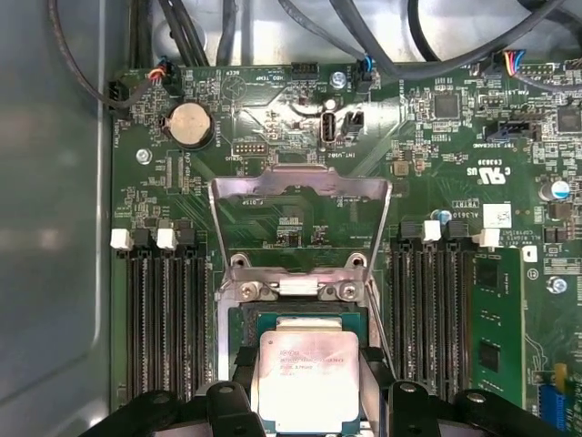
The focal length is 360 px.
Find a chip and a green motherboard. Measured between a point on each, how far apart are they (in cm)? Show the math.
Chip: pixel (446, 102), depth ≈ 17.1 cm
Green motherboard: pixel (476, 149), depth ≈ 17.0 cm
Offset across the image ≈ 2.7 cm
Depth offset = 17.1 - 17.0 = 0.1 cm
Total distance = sqrt(offset across the image^2 + depth offset^2) = sqrt(2.7^2 + 0.1^2) = 2.7 cm
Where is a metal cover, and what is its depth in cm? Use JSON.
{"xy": [307, 369], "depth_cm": 15.5}
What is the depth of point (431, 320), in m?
0.165
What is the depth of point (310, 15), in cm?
18.9
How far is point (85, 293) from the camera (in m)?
0.158
